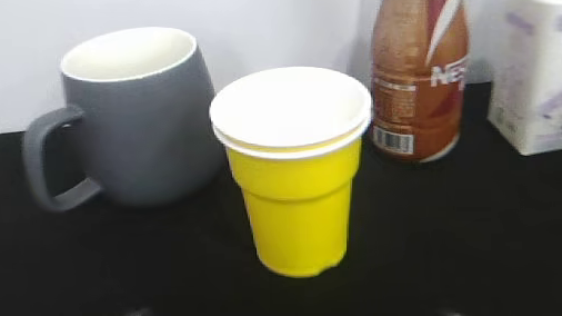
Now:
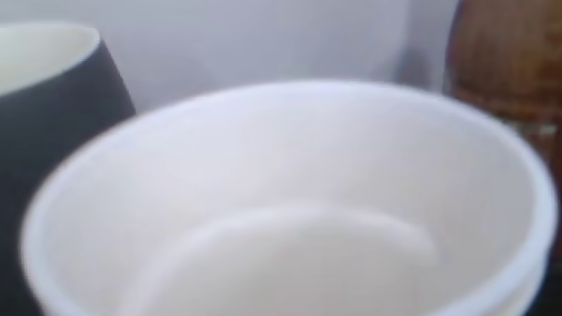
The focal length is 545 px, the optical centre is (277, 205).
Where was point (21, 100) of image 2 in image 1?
[172, 76]
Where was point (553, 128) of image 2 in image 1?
[414, 87]
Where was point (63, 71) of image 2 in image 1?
[185, 62]
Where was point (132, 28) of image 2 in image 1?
[194, 29]
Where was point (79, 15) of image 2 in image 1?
[164, 22]
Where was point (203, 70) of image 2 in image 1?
[235, 53]
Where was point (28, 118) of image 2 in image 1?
[174, 84]
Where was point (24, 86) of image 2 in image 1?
[173, 70]
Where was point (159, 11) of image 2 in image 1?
[210, 19]
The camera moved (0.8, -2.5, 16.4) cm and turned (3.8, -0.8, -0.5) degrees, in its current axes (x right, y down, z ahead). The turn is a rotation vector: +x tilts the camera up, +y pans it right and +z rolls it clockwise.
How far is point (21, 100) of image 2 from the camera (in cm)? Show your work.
Match in image 1: (172, 76)
Lens distortion: small
Without the rotation = (172, 76) rotated by (-3.8, 0.8, 0.5) degrees = (182, 113)
Shift in x = 182 - 21 = 161 px
Pixels from centre = 182 - 277 = -95 px
Depth = (focal length * move right - pixels from centre * move ahead) / shift = (545 * 0.8 - (-95) * 16.4) / 161 = (436 - (-1558)) / 161 = 1994 / 161 = 12.4 cm
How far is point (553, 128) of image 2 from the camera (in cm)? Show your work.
Match in image 1: (414, 87)
Lens distortion: small
Without the rotation = (414, 87) rotated by (-3.8, 0.8, 0.5) degrees = (421, 125)
Shift in x = 421 - 553 = -132 px
Pixels from centre = 421 - 277 = 144 px
Depth = (focal length * move right - pixels from centre * move ahead) / shift = (545 * 0.8 - 144 * 16.4) / (-132) = (436 - 2361.6) / (-132) = -1925.6 / (-132) = 14.6 cm
